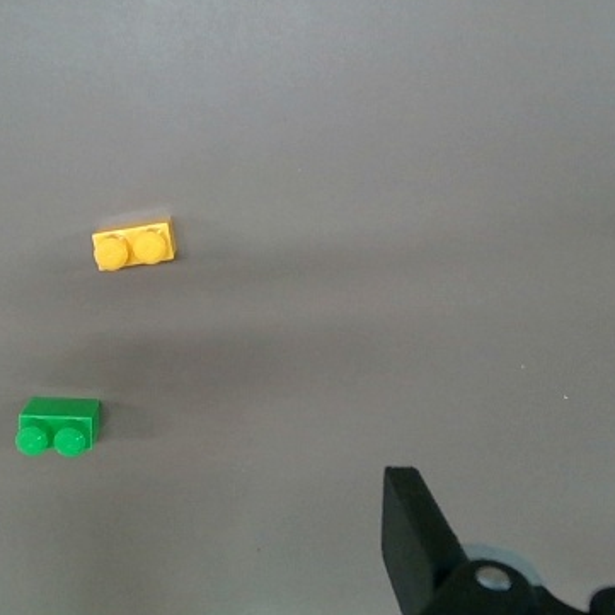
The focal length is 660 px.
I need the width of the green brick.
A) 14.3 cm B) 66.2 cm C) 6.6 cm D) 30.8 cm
C) 6.6 cm

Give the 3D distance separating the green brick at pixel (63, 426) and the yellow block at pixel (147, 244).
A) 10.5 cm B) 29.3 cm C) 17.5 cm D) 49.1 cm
C) 17.5 cm

